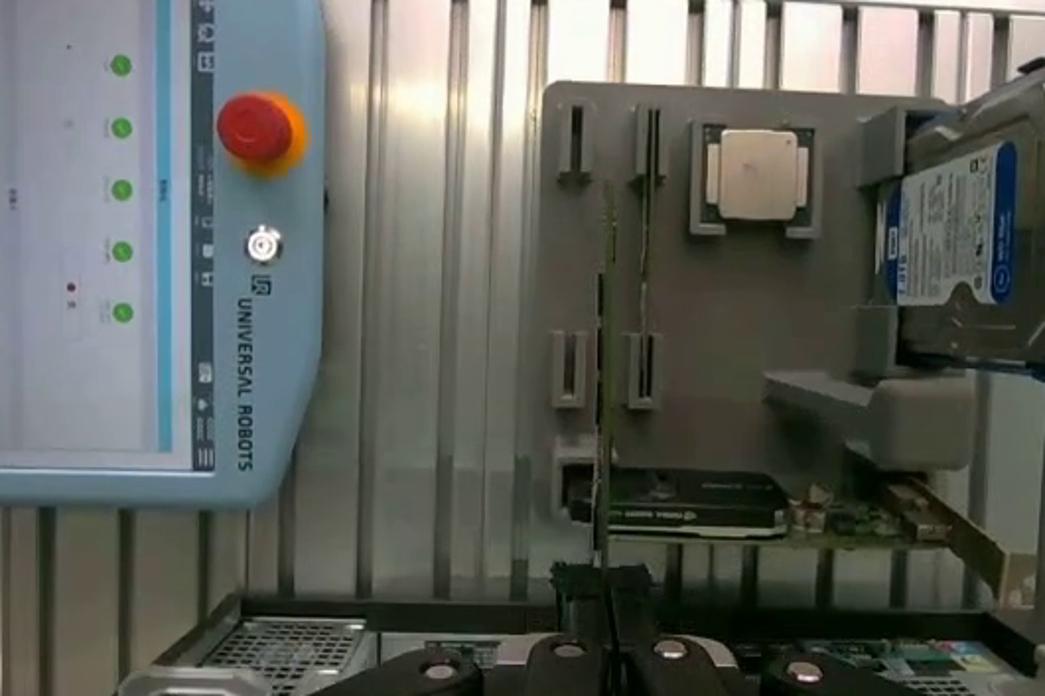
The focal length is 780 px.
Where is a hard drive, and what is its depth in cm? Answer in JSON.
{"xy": [1008, 239], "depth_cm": 27.7}
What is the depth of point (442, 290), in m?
0.39
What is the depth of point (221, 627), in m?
0.37
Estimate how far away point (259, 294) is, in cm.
35.3
